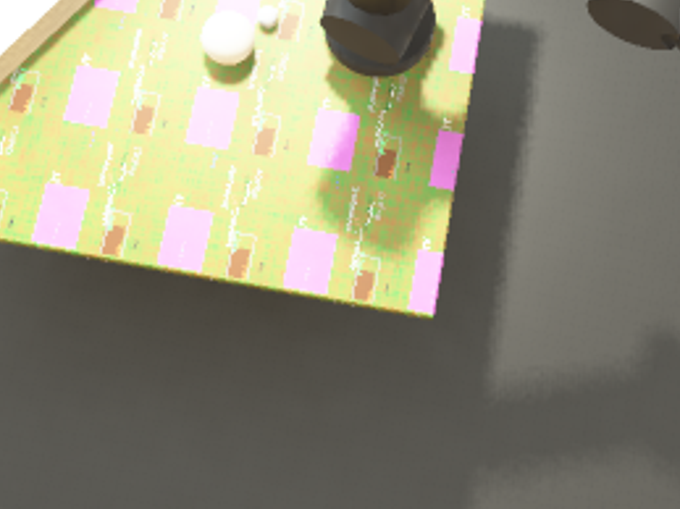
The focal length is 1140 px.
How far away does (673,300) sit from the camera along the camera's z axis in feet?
6.828

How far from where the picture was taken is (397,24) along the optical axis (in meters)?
1.314

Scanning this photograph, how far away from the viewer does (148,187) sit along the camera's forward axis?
4.666 ft

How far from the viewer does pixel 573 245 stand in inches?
82.54

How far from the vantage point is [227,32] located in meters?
1.382

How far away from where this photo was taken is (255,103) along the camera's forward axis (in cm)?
143.7

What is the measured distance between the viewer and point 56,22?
1.435 metres
